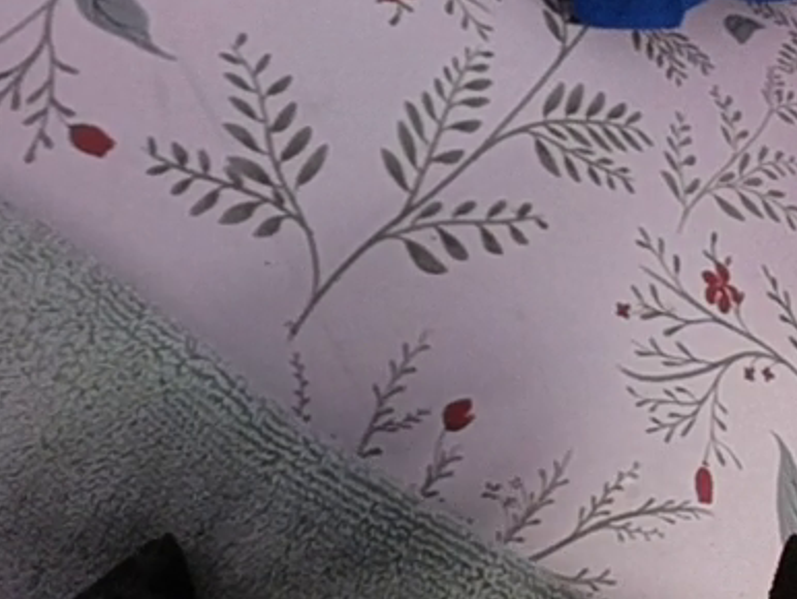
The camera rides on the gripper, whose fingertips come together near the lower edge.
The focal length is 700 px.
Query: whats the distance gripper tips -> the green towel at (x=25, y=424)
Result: 0.077 m in a straight line.
